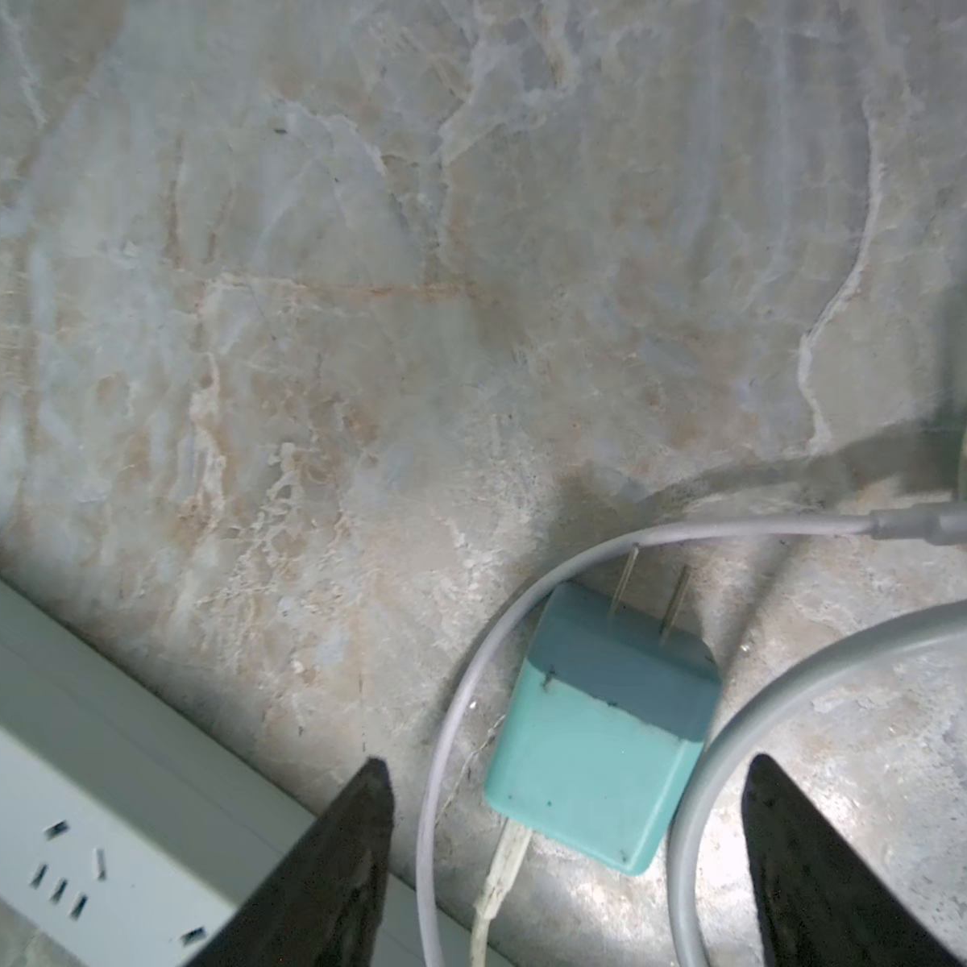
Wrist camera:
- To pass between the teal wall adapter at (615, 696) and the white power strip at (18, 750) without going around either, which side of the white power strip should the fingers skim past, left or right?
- Right.
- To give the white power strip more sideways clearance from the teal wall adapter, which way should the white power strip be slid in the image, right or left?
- Left.
